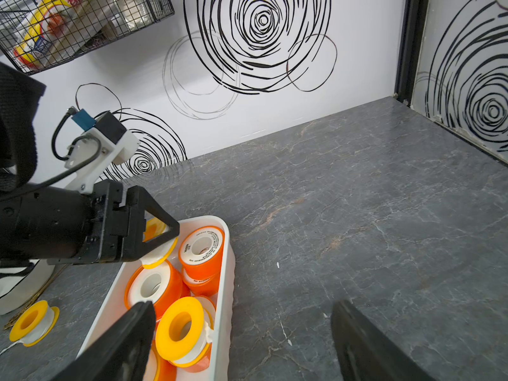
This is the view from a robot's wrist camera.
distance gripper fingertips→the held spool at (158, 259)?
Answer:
19.6 centimetres
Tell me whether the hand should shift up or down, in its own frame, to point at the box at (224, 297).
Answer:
Down
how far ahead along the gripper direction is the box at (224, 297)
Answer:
9.8 centimetres
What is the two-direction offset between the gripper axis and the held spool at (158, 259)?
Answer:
Left by 10.4 centimetres; down by 9.9 centimetres
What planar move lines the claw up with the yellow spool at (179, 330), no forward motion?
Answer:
Left by 7.3 centimetres; down by 15.3 centimetres
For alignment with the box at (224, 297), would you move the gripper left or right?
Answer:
Left
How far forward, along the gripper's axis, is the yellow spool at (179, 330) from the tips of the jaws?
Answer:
8.7 centimetres
